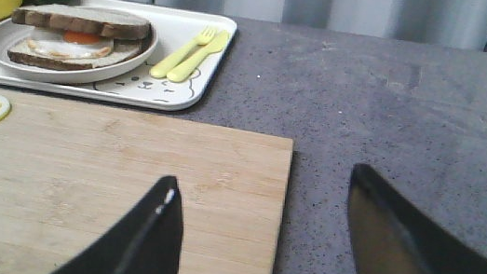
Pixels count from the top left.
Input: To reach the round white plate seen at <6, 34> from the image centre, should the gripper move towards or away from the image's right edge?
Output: Away from
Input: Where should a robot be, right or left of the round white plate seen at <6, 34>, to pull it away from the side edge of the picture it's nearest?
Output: Right
